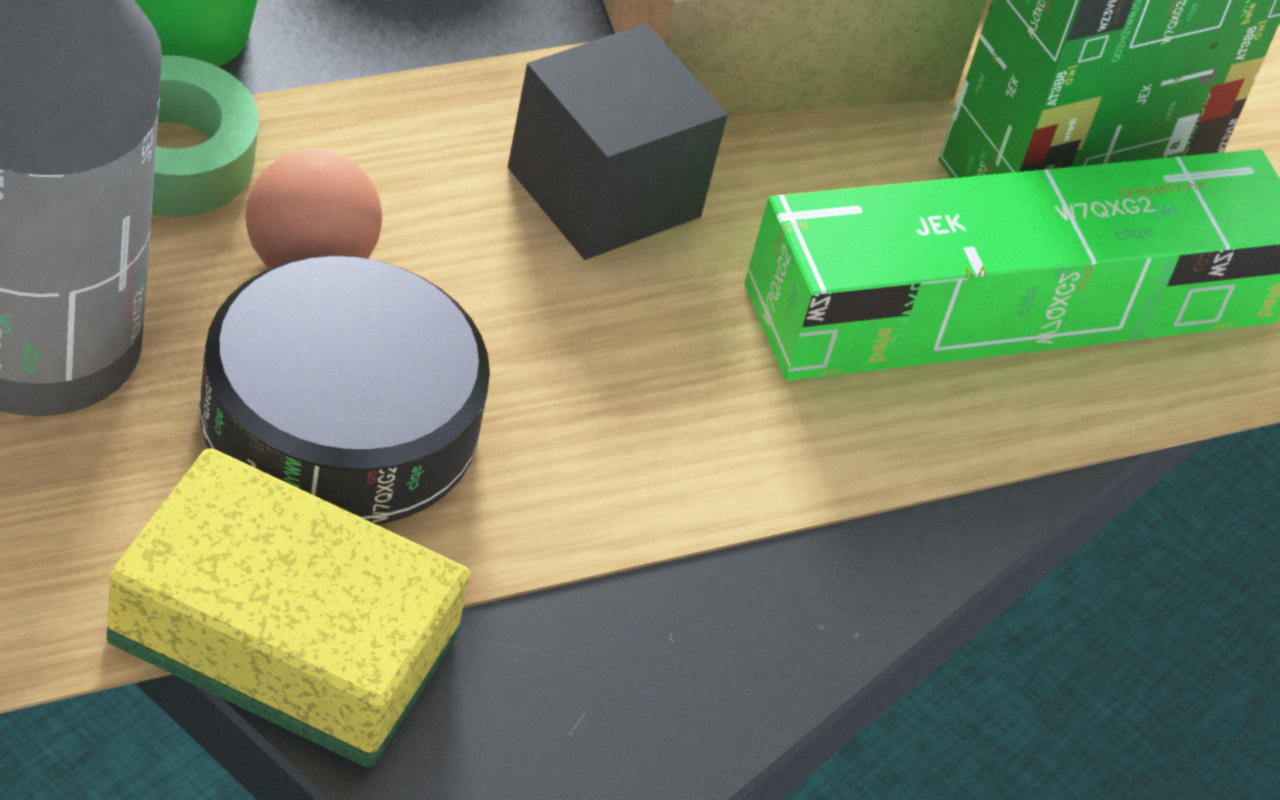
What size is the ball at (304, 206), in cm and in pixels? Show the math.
Physical size: about 4.1 cm
Edge pixels: (246, 213), (379, 199)
Size in the image = sqrt((379 - 246)^2 + (213 - 199)^2) = 134 px
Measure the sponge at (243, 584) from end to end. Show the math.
Physical size: about 9.1 cm
Edge pixels: (139, 534), (431, 674)
Size in the image = sqrt((431 - 139)^2 + (674 - 534)^2) = 324 px
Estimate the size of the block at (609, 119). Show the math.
Physical size: about 6.6 cm
Edge pixels: (582, 45), (652, 234)
Size in the image = sqrt((652 - 582)^2 + (234 - 45)^2) = 202 px
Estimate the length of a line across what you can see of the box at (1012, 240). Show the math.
Physical size: about 5.8 cm
Edge pixels: (1006, 174), (1024, 352)
Size in the image = sqrt((1024 - 1006)^2 + (352 - 174)^2) = 179 px
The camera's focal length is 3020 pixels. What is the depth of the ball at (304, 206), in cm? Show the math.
Distance = focal length * physical size / size in the image = 3020 * 4.1 / 134 = 92.4 cm
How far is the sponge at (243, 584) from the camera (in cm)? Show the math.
Distance = focal length * physical size / size in the image = 3020 * 9.1 / 324 = 84.8 cm
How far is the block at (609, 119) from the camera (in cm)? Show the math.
Distance = focal length * physical size / size in the image = 3020 * 6.6 / 202 = 98.7 cm
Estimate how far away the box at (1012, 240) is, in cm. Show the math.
Distance = focal length * physical size / size in the image = 3020 * 5.8 / 179 = 97.9 cm
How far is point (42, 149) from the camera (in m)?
0.824
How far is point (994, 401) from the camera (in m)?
0.977
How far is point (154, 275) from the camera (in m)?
0.952
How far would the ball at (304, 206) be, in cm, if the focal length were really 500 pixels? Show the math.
Distance = focal length * physical size / size in the image = 500 * 4.1 / 134 = 15.3 cm
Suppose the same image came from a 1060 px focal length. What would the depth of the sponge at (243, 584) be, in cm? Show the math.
Distance = focal length * physical size / size in the image = 1060 * 9.1 / 324 = 29.8 cm
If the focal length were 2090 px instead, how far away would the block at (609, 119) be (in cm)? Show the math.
Distance = focal length * physical size / size in the image = 2090 * 6.6 / 202 = 68.3 cm
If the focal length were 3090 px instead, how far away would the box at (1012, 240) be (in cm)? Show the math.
Distance = focal length * physical size / size in the image = 3090 * 5.8 / 179 = 100.1 cm
